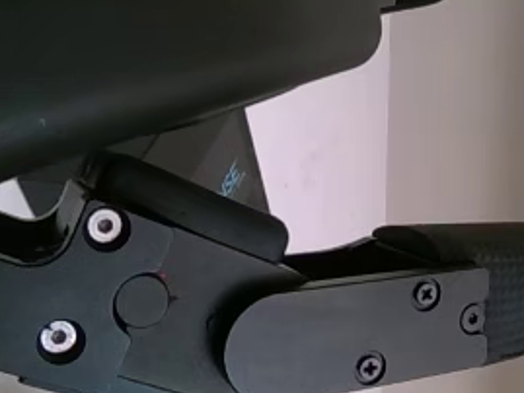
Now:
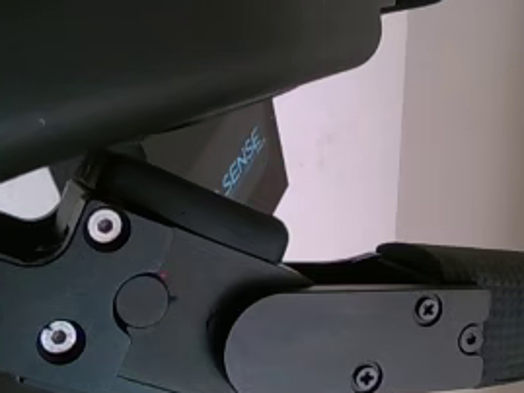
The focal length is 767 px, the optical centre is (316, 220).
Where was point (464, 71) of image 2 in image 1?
[449, 80]
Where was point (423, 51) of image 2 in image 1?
[408, 62]
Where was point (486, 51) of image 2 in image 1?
[470, 60]
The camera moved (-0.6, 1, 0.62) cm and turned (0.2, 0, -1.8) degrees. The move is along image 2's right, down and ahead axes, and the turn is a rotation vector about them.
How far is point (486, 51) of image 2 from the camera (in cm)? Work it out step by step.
In image 1: (470, 60)
Lens distortion: small
Corrected for the turn = (470, 60) rotated by (-0.2, 0, 1.8) degrees = (475, 68)
Disparity in y = 68 - 51 = 17 px
Pixels from centre = 68 - 220 = -152 px
Depth = (focal length * move down - pixels from centre * move ahead) / disparity = (767 * 1 - (-152) * 0.62) / 17 = (767 - (-94.24)) / 17 = 861.24 / 17 = 50.7 cm
